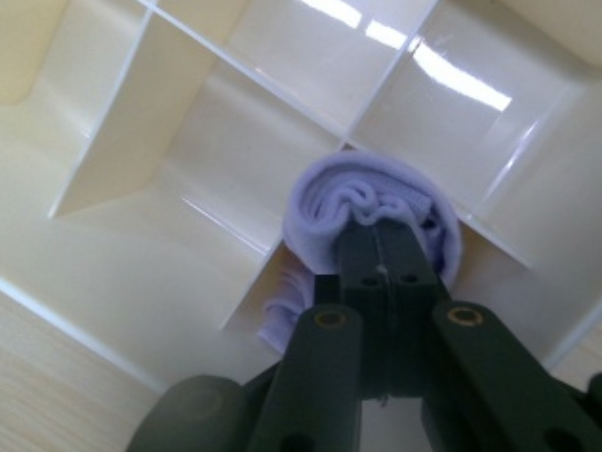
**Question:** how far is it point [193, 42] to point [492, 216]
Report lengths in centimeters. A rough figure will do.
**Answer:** ~11 centimeters

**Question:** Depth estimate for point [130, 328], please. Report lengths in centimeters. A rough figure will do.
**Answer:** ~10 centimeters

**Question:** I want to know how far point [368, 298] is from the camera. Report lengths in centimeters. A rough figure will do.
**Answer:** ~8 centimeters

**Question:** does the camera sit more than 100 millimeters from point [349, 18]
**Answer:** Yes

